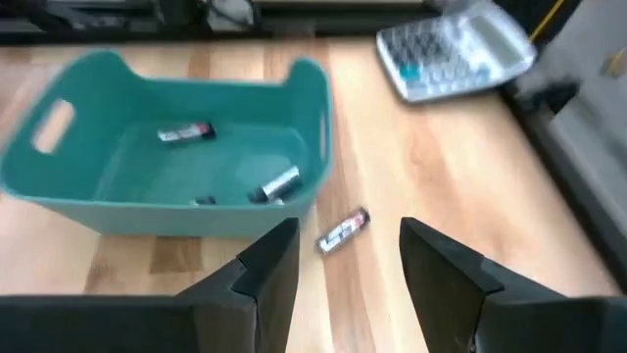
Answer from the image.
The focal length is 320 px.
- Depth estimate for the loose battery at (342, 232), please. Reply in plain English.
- The loose battery at (342, 232) sits about 0.25 m away.
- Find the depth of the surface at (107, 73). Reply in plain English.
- Depth: 0.26 m.
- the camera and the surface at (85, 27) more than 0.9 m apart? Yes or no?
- No
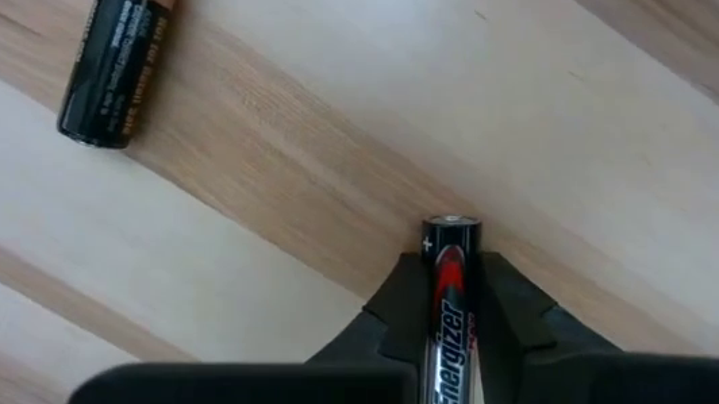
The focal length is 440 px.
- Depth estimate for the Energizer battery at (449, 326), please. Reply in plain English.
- The Energizer battery at (449, 326) sits about 0.09 m away.
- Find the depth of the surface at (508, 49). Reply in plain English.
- Depth: 0.10 m.
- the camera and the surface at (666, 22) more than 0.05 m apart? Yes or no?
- Yes
